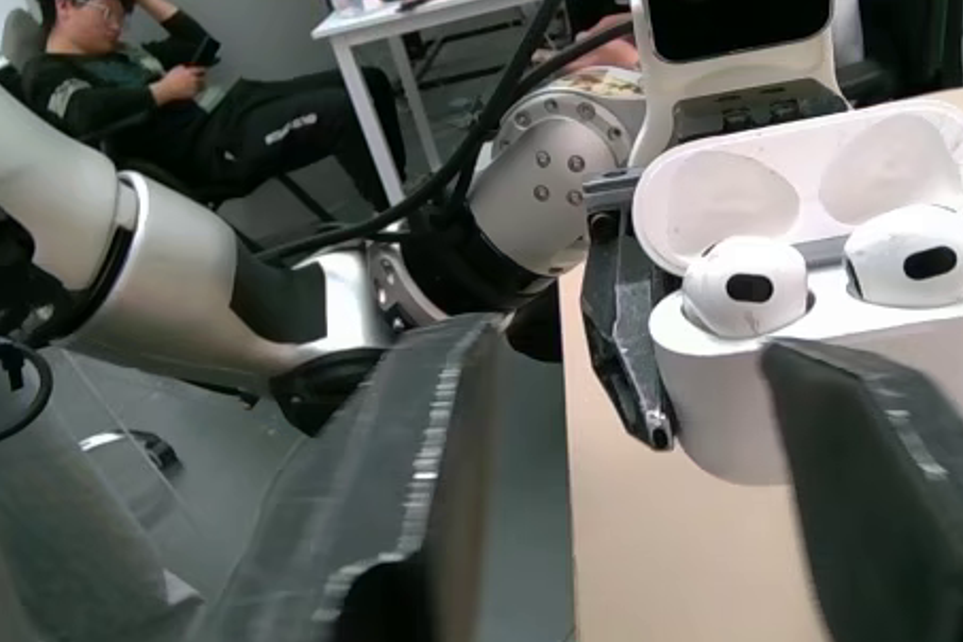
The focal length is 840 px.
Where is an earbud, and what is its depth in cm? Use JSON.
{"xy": [915, 256], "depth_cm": 11.5}
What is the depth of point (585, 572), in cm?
34.5
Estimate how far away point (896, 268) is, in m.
0.116
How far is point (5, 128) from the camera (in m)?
0.244
